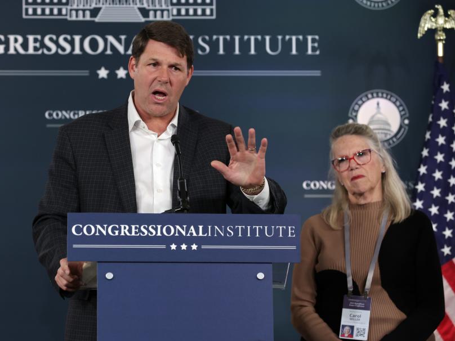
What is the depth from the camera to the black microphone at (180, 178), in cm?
410.5
